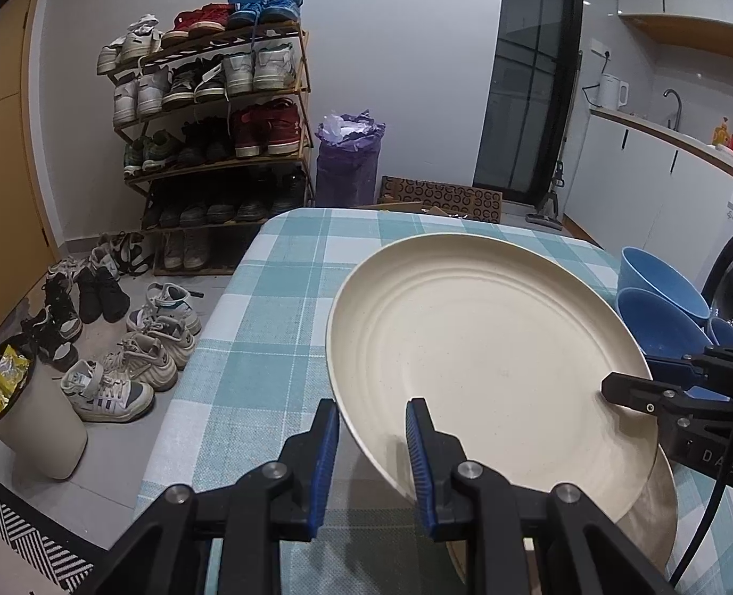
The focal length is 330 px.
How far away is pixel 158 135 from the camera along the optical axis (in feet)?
2.77

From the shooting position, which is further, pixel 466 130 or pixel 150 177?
pixel 466 130

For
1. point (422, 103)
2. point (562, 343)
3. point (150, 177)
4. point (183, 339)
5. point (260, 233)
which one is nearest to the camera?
point (562, 343)

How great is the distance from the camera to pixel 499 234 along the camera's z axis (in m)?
0.54

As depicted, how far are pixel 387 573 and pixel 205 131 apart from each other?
117.1 centimetres

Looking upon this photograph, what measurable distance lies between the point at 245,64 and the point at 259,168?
43.9 cm

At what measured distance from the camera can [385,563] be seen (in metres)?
0.14

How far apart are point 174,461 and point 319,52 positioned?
1199mm

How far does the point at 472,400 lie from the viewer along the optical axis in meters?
0.15

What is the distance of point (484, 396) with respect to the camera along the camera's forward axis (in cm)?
15.2

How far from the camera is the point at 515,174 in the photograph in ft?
5.98

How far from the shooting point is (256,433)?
0.699ft

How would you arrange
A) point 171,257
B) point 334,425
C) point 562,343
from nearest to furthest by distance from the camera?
point 334,425 → point 562,343 → point 171,257

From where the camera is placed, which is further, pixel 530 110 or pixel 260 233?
pixel 530 110

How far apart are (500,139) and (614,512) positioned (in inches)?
80.30

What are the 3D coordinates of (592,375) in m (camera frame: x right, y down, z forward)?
(0.141, 0.046, 0.164)

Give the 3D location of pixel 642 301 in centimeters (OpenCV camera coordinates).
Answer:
(30.5, -0.3, 26.6)

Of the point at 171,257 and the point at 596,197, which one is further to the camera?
the point at 596,197

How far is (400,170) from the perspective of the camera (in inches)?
46.46

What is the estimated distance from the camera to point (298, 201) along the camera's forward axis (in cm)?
103.8

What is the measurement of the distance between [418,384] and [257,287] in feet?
0.85

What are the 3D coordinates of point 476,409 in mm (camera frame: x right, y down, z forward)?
(54, 54, 147)

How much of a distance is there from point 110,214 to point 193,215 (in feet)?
2.47
